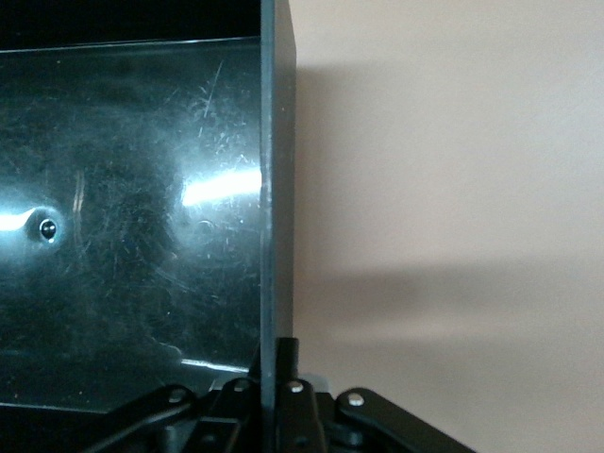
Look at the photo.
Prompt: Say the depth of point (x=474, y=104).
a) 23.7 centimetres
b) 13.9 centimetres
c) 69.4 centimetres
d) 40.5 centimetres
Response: a

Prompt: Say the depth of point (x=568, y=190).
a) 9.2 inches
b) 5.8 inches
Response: a

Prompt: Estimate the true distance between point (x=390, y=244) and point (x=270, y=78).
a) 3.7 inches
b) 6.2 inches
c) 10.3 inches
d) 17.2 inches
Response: b

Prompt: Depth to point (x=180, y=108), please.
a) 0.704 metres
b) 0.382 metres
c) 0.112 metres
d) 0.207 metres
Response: d

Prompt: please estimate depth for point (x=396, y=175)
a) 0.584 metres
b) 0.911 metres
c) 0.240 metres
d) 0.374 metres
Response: c

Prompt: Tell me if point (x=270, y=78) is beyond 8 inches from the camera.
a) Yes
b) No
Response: b

